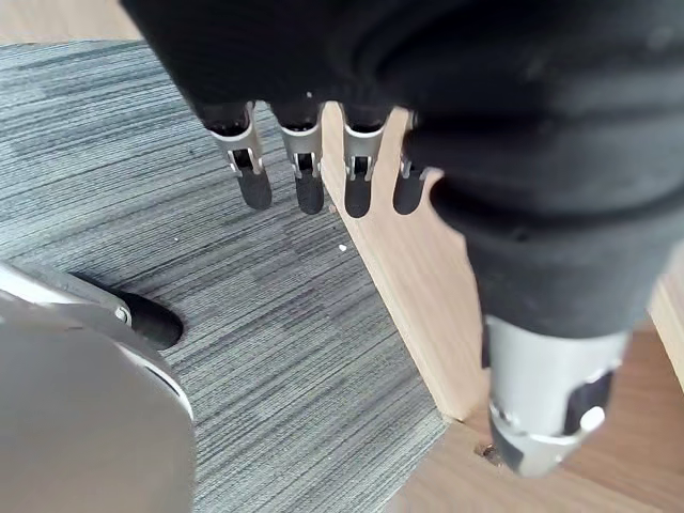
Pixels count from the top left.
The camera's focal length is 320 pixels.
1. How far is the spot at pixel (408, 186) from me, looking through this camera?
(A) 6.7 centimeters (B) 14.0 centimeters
(B)
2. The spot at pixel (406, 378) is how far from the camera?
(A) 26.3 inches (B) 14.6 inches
(A)
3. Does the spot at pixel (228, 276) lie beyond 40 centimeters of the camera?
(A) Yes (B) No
(A)
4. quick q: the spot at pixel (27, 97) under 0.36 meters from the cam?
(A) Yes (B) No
(B)
